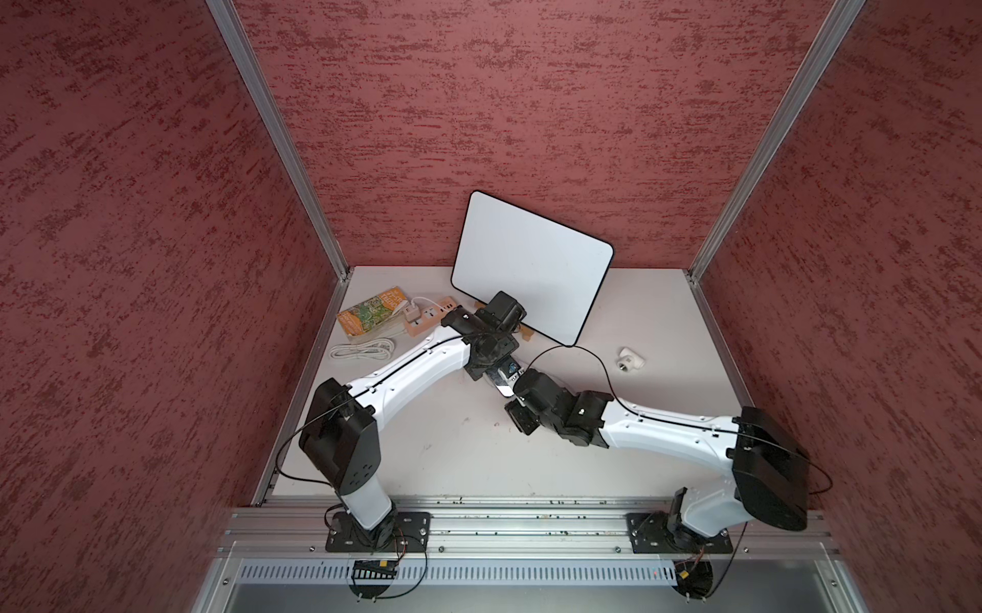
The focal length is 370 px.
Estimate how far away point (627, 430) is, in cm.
53.3
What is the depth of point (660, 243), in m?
1.192
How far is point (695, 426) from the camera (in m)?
0.487
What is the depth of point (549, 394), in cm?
61.7
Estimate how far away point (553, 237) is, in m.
0.897
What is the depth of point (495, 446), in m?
0.867
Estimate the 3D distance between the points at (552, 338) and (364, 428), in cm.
64.4
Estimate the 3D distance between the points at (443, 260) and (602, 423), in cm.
83.9
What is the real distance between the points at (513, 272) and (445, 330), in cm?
40.8
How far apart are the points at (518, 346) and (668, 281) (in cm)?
70.8
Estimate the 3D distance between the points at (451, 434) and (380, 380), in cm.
46.1
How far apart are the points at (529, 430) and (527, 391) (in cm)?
15.5
